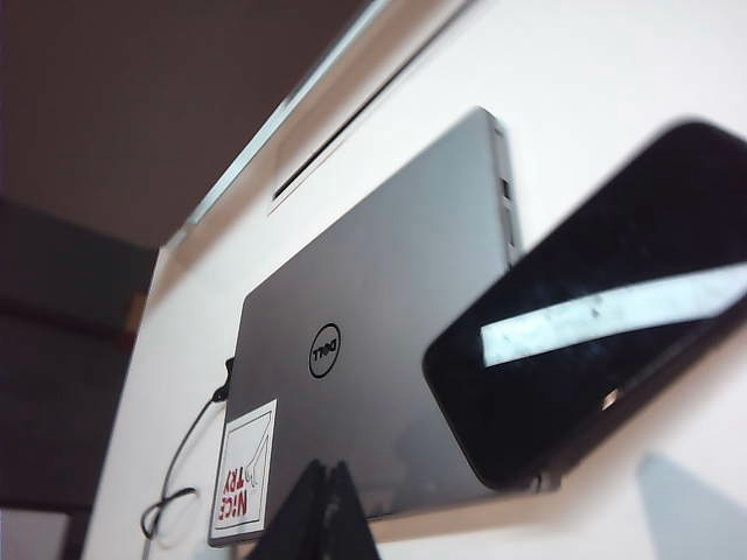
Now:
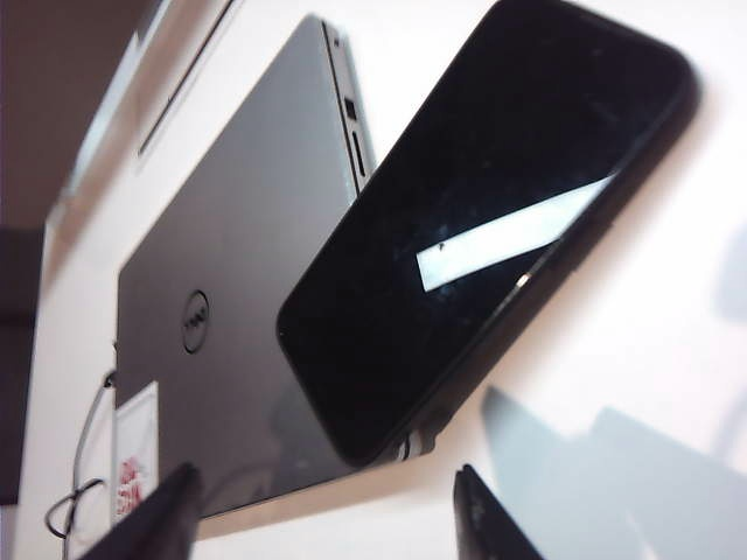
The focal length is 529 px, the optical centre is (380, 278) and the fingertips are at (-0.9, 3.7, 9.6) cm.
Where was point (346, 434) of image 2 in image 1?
[486, 461]
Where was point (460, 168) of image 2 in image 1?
[619, 250]
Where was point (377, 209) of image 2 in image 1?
[533, 275]
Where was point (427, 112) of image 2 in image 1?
[593, 205]
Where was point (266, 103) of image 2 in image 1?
[425, 174]
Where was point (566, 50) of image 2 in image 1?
[725, 171]
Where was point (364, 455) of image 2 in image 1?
[503, 480]
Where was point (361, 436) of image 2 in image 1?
[501, 464]
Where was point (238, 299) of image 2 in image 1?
[374, 335]
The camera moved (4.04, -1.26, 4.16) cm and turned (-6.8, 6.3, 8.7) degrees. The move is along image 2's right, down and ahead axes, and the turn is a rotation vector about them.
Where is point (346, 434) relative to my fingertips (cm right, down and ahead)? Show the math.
Match in image 1: (486, 461)
Lens distortion: small
Without the rotation = (486, 461) rotated by (6.8, -6.3, -8.7) degrees = (445, 378)
Parallax in x = 445 - 346 = 99 px
Pixels from centre = 445 - 380 = 65 px
Depth = (focal length × move right - pixels from centre × move ahead) / parallax = (529 × 4.04 - 65 × 4.16) / 99 = (2137.16 - 270.4) / 99 = 1866.76 / 99 = 18.9 cm
Right of the camera = (x - centre x) × depth / focal length = (346 - 380) × 18.9 / 529 = -1.2 cm
Down from the camera = (y - centre y) × depth / focal length = (434 - 278) × 18.9 / 529 = 5.6 cm
Offset = (right, down, depth) - fingertips = (-1.2, 5.6, 18.9) - (-0.9, 3.7, 9.6) = (-0.3, 1.9, 9.3) cm
Is that point where the fingertips would close? no
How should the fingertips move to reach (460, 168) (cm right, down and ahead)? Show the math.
Match in image 1: (619, 250)
Lens distortion: small
Without the rotation = (619, 250) rotated by (6.8, -6.3, -8.7) degrees = (544, 158)
Parallax in x = 544 - 460 = 84 px
Pixels from centre = 544 - 380 = 164 px
Depth = (focal length × move right - pixels from centre × move ahead) / parallax = (529 × 4.04 - 164 × 4.16) / 84 = (2137.16 - 682.24) / 84 = 1454.92 / 84 = 17.3 cm
Right of the camera = (x - centre x) × depth / focal length = (460 - 380) × 17.3 / 529 = 2.6 cm
Down from the camera = (y - centre y) × depth / focal length = (168 - 278) × 17.3 / 529 = -3.6 cm
Offset = (right, down, depth) - fingertips = (2.6, -3.6, 17.3) - (-0.9, 3.7, 9.6) = (3.5, -7.3, 7.7) cm
Is that point where the fingertips would close? no
